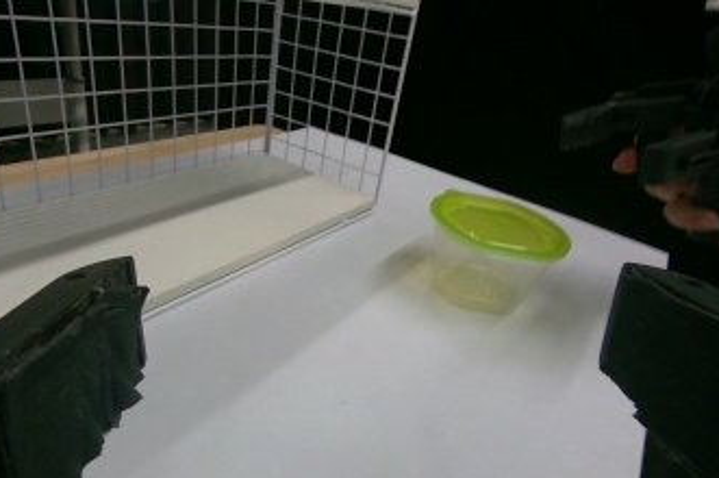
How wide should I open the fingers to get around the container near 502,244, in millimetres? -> 80 millimetres
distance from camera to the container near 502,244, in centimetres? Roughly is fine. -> 32 centimetres
